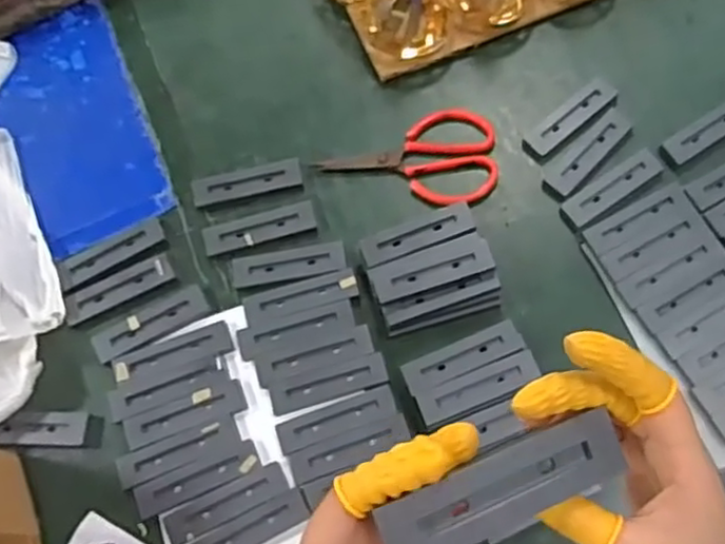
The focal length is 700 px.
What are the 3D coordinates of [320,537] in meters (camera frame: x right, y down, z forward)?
(-0.015, 0.103, 0.265)

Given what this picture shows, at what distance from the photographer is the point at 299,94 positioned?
2.524ft

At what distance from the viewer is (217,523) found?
0.617m

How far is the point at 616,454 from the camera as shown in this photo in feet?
0.921

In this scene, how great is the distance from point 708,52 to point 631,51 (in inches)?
3.17

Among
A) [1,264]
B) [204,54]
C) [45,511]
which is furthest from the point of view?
[204,54]

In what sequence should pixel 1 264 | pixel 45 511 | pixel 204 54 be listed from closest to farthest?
pixel 45 511 → pixel 1 264 → pixel 204 54

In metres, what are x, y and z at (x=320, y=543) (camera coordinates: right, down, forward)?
(-0.015, 0.105, 0.264)

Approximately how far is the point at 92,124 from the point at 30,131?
0.206 ft

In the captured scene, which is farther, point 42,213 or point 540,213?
point 42,213

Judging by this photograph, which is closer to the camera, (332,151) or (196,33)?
(332,151)

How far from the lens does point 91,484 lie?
2.137ft

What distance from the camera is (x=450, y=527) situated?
0.886 ft

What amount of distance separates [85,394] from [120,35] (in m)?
0.399

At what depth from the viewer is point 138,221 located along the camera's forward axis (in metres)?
0.740

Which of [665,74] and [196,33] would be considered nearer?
[665,74]

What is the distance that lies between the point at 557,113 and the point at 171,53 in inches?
16.47

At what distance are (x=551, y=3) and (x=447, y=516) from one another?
2.106 feet

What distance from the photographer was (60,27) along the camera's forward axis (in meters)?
0.856

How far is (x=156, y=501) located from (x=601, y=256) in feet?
1.518

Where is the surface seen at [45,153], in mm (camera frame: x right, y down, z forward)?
(-317, -117, 792)

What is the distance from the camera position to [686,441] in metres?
0.267

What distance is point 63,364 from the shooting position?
0.696 m
